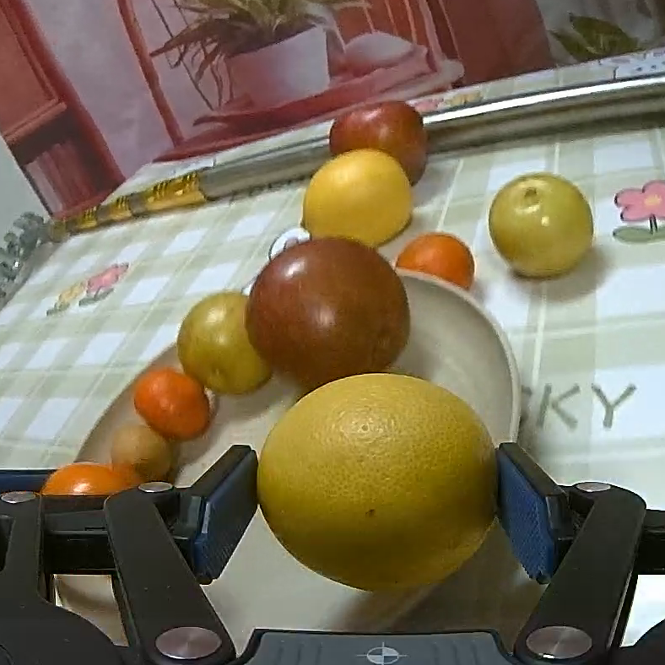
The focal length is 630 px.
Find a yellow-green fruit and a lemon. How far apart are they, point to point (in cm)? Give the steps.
Yellow-green fruit: pixel (218, 354), depth ≈ 26.9 cm
Lemon: pixel (378, 477), depth ≈ 12.0 cm
Gap across the image ≈ 7.0 cm
Depth gap = 26.9 - 12.0 = 14.9 cm
Straight-line distance = √(gap across the image² + depth gap²) = √(7.0² + 14.9²) = 16.5 cm
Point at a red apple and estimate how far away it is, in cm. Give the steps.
Position in the image: (387, 126)
Opposite edges: (339, 117), (426, 149)
Apparent size = √((426 - 339)² + (149 - 117)²) = 93 px
Actual size ≈ 5.8 cm
Depth = focal length · actual size / apparent size = 630 · 5.8 / 93 = 39.3 cm
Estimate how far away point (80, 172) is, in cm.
92.4
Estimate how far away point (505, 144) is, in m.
0.411
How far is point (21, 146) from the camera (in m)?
0.906
